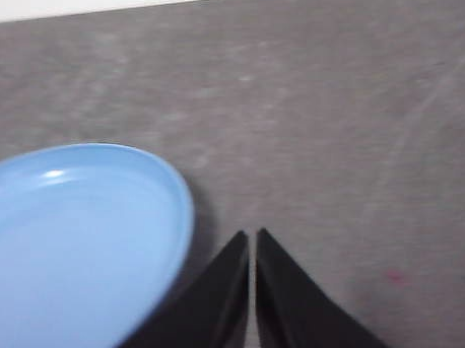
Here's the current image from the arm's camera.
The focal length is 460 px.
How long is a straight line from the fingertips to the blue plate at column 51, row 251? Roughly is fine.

0.22 meters

